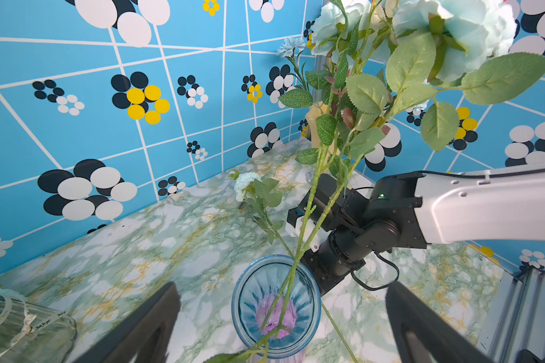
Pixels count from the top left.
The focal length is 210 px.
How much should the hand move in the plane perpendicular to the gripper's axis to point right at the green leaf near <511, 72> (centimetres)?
Needs 17.4 centimetres right and 7.8 centimetres up to point at the green leaf near <511, 72>.
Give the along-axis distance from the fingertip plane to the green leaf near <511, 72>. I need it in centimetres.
I'd say 11.0 centimetres.
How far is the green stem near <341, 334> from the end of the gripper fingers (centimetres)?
My estimate: 41.3 centimetres.
